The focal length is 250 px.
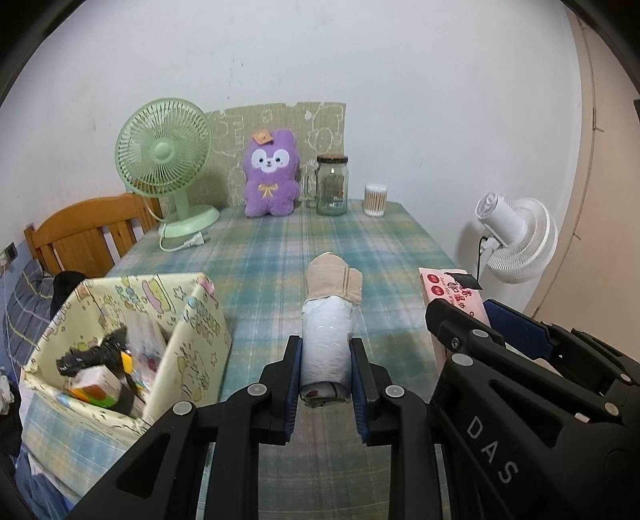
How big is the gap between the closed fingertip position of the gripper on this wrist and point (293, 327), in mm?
165

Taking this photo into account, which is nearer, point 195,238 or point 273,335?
point 273,335

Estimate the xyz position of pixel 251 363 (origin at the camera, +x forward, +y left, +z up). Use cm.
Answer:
(24.6, 7.7, -8.9)

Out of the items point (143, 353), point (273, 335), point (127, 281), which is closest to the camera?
point (143, 353)

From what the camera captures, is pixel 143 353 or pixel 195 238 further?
pixel 195 238

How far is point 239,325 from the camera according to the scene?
0.290 meters

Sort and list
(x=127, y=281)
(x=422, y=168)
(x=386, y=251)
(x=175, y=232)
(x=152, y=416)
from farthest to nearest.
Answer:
(x=422, y=168), (x=175, y=232), (x=386, y=251), (x=127, y=281), (x=152, y=416)

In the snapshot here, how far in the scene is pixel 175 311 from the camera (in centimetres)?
22.2

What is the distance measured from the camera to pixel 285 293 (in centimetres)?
34.1

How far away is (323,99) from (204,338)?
1.982 ft

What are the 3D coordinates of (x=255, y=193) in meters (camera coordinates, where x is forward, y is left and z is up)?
(0.536, 0.157, 0.203)

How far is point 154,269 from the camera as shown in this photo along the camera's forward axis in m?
0.389

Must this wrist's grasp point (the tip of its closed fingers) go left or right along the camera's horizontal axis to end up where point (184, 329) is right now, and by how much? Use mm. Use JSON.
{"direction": "left", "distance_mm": 102}

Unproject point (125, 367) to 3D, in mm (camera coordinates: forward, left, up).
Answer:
(165, 186, -82)

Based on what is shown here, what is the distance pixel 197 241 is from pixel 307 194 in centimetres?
32.4

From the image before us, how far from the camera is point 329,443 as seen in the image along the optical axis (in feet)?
0.584

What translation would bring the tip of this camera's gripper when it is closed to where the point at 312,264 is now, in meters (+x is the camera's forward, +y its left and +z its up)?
(0.023, 0.006, 0.045)

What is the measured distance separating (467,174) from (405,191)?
0.233 meters

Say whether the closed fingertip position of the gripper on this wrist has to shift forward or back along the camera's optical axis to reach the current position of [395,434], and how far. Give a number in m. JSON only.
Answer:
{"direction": "back", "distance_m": 0.067}

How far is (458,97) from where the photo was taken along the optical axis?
0.487 metres

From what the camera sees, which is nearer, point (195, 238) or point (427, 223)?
point (195, 238)

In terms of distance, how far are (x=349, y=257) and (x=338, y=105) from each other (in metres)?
0.417

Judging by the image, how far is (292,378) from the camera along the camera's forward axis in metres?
0.087

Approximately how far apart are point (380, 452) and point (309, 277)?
16.0 cm

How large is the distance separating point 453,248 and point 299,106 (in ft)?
2.243

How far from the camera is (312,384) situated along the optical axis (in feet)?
0.315

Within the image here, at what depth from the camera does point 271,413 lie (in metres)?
0.071
